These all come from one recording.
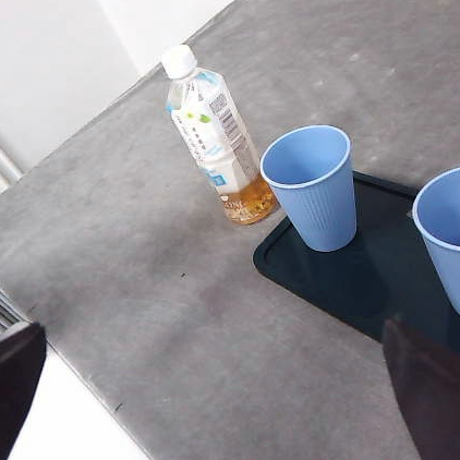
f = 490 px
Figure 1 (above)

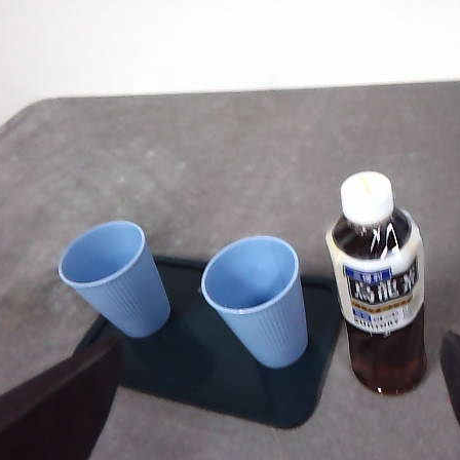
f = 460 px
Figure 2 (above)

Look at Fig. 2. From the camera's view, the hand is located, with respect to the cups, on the right.
